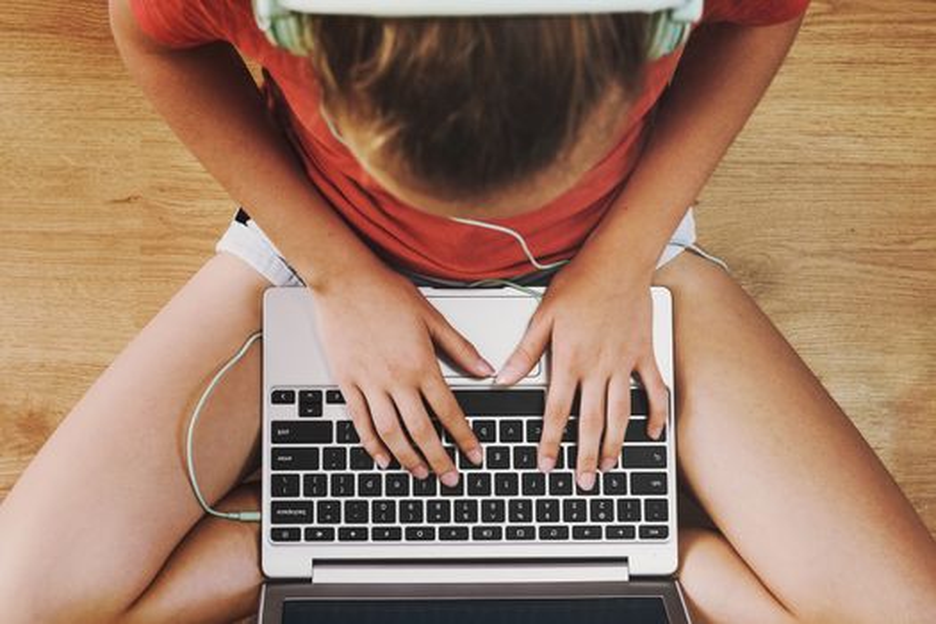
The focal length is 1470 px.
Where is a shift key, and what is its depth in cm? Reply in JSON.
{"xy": [302, 432], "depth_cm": 102.1}
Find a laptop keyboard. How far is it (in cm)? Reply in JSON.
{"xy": [482, 494], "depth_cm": 102.0}
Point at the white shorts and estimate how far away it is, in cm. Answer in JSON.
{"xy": [282, 273], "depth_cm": 106.4}
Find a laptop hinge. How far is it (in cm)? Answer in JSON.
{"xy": [468, 573], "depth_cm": 101.9}
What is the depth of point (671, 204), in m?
0.999
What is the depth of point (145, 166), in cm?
122.9
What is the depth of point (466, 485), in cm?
102.1
